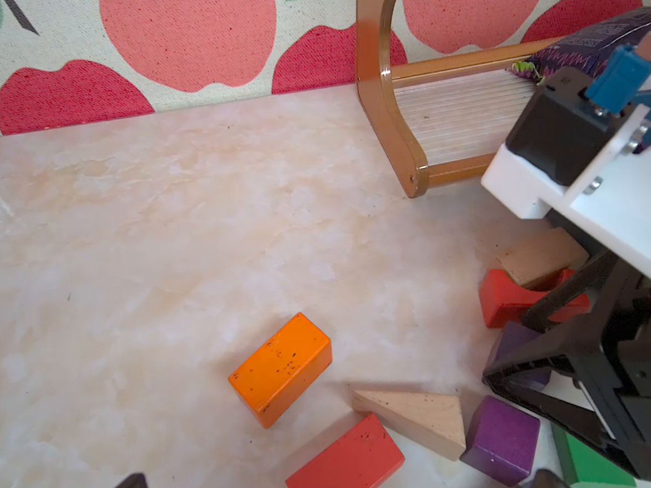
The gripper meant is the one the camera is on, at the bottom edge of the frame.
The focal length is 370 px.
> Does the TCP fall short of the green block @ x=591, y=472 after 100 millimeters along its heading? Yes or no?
No.
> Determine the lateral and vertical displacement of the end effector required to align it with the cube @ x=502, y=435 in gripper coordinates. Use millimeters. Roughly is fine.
Aligning the claw with the cube @ x=502, y=435 in the gripper frame takes 86 millimeters to the right and 67 millimeters down.
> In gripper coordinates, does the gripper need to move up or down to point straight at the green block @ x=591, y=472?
To aim directly at the green block @ x=591, y=472, the end effector must shift, in its own frame, down.
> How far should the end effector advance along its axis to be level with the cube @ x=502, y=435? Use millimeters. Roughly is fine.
Looks like 74 millimeters.
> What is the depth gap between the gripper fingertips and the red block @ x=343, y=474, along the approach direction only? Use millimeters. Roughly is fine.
That'd be 70 millimeters.
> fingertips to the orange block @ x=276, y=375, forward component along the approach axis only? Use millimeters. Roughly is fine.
Roughly 107 millimeters.
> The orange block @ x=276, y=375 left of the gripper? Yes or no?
Yes.
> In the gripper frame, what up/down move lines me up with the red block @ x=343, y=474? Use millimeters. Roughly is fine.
The up/down move of the end effector in its own frame that lines it up with the red block @ x=343, y=474 is 89 millimeters down.
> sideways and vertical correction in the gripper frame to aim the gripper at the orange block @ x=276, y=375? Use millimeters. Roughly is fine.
To center the orange block @ x=276, y=375 on the tool axis, the gripper moves 34 millimeters to the left and 58 millimeters down.
